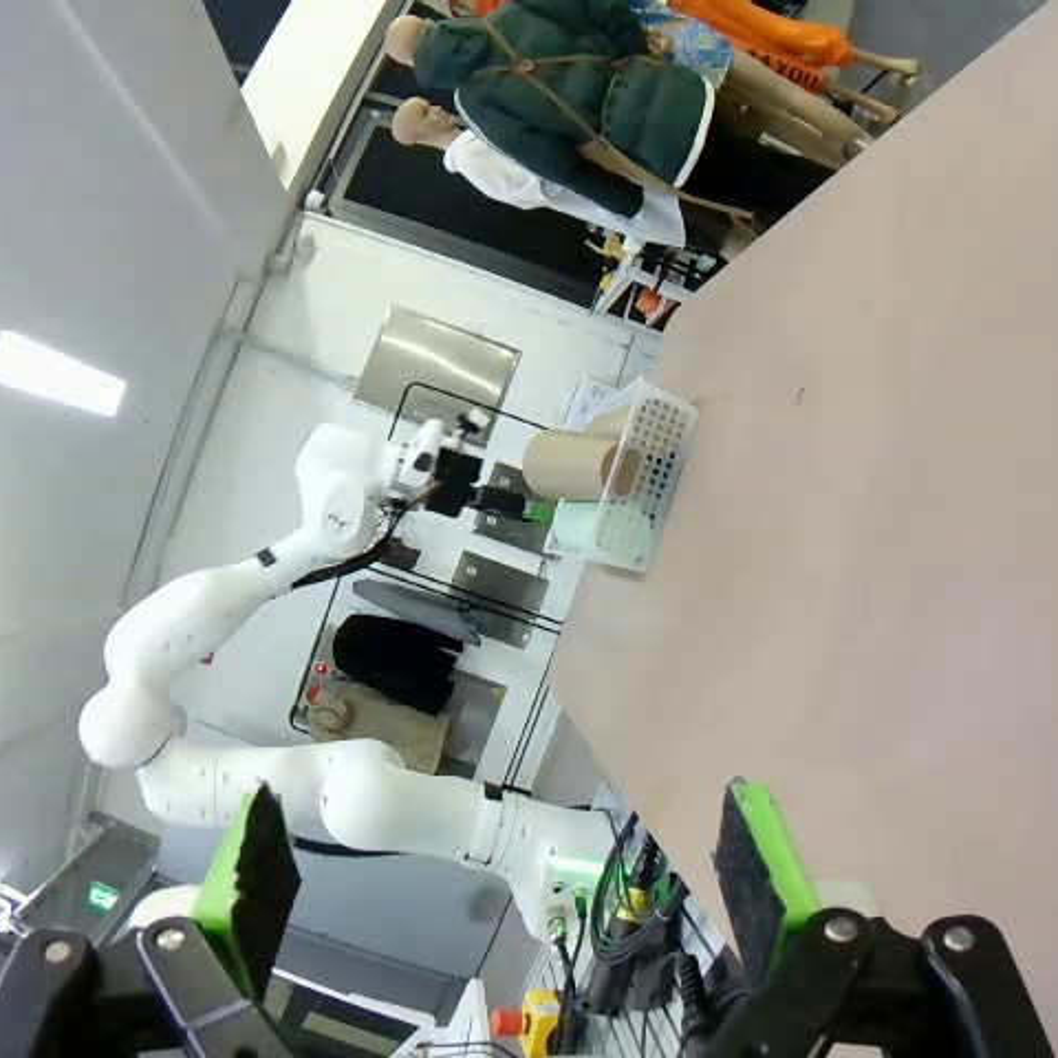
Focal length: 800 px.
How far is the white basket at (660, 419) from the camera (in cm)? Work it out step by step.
Actual size ~ 19.0 cm
Opposite edges: (595, 560), (659, 391)
Size in pixels = sqrt((659 - 595)**2 + (560 - 391)**2) = 181 px
Distance = focal length * actual size / size in pixels = 800 * 19.0 / 181 = 84.0 cm
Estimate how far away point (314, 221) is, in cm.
426.1
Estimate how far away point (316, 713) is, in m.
3.970
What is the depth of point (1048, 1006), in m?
0.191
